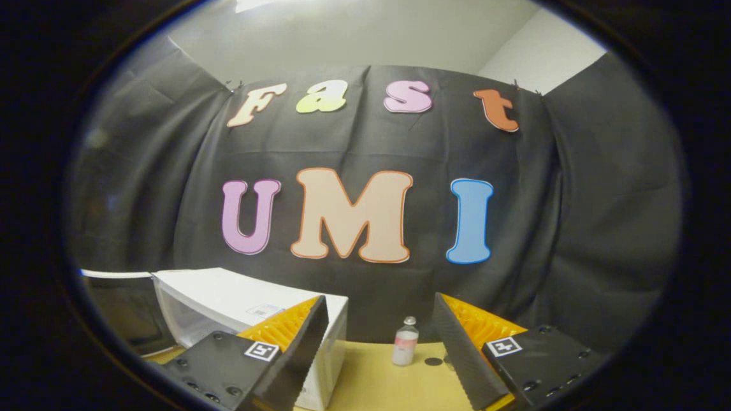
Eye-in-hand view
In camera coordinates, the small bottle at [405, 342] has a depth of 40 centimeters.
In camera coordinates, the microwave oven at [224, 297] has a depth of 30 centimeters.
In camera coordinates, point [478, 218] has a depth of 60 centimeters.
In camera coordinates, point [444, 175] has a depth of 64 centimeters.
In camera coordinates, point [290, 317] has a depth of 11 centimeters.
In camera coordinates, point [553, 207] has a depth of 60 centimeters.
